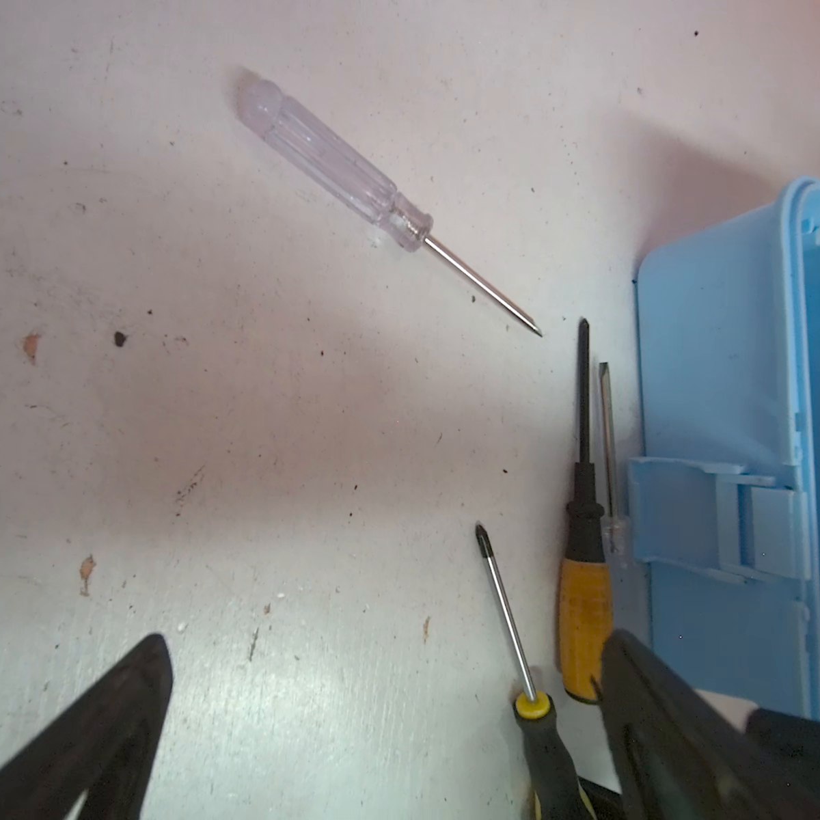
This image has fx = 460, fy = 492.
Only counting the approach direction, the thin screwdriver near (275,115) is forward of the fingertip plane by 13 centimeters.
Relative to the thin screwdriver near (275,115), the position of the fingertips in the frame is lower.
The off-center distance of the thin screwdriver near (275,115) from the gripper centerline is 4 centimeters left.
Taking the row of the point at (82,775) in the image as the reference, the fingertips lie above it.
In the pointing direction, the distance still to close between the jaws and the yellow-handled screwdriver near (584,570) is 9 centimeters.
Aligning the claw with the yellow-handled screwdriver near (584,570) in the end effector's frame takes 9 centimeters right and 7 centimeters down.
